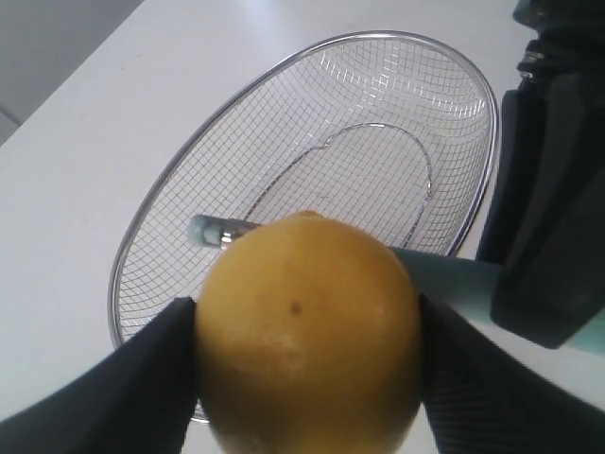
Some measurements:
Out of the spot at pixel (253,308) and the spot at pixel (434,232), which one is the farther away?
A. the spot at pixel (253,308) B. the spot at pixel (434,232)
B

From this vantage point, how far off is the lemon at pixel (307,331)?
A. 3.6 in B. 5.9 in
A

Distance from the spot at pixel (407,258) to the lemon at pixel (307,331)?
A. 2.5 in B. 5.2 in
A

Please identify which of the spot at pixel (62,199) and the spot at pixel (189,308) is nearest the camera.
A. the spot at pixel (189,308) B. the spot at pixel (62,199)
A

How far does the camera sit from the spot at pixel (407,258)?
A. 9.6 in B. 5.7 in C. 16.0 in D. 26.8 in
B

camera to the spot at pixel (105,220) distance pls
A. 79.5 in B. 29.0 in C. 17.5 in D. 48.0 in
C

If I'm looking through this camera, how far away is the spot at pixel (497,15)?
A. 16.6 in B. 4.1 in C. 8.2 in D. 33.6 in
A

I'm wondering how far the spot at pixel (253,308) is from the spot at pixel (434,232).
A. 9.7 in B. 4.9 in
A

